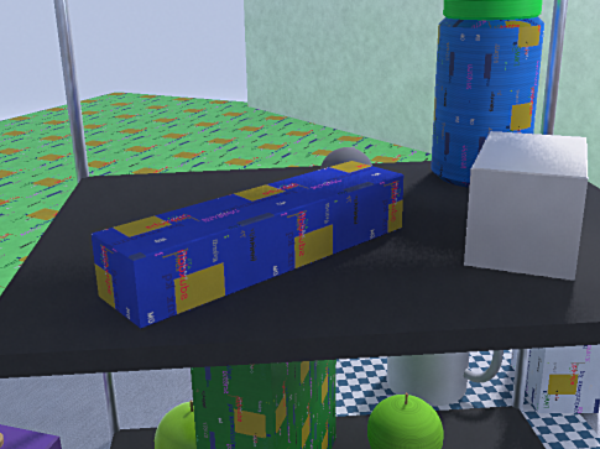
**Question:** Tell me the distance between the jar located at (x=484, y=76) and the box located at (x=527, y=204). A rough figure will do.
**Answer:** 6 in

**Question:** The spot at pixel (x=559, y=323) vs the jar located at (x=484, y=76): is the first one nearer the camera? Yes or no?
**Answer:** yes

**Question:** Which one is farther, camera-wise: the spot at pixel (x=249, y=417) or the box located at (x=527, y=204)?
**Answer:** the spot at pixel (x=249, y=417)

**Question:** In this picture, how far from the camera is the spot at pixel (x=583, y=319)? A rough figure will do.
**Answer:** 13 in

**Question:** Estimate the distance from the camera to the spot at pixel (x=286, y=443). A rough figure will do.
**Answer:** 19 in

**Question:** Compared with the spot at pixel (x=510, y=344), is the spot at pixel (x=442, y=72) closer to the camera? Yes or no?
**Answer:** no

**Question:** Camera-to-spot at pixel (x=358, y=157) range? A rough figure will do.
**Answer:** 19 in

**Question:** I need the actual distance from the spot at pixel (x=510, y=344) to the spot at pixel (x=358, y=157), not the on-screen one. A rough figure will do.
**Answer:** 8 in

